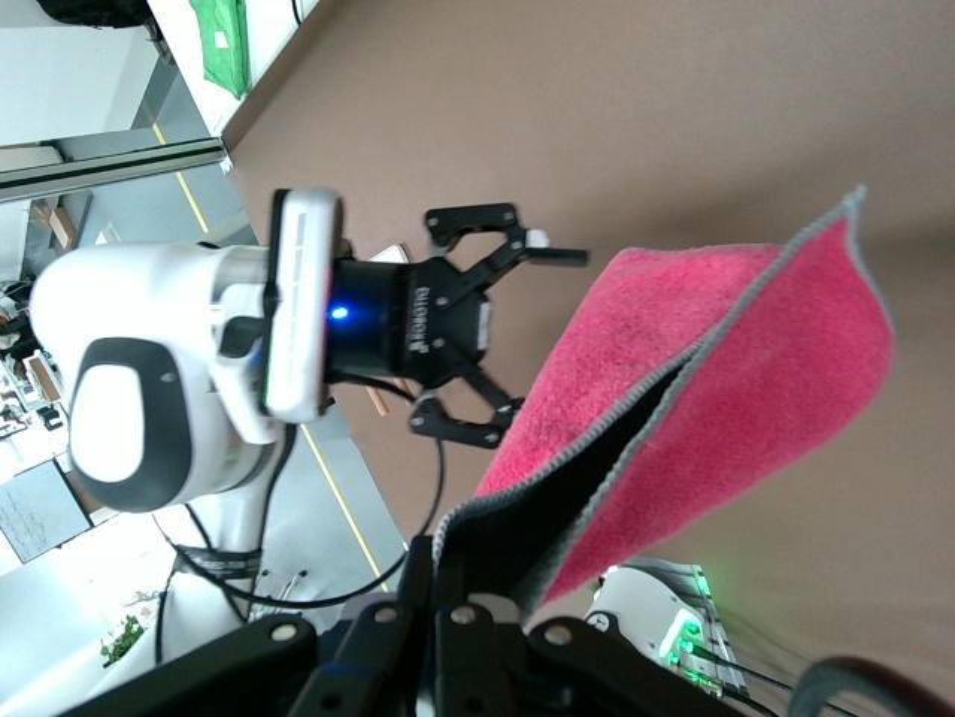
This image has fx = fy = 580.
Q: What depth would a depth sensor at the camera report for the towel at pixel x=708, y=365 in centimetres?
A: 18.4
Q: Measure the width of the towel at pixel x=708, y=365 from the image. Answer in centimetres.
A: 9.2
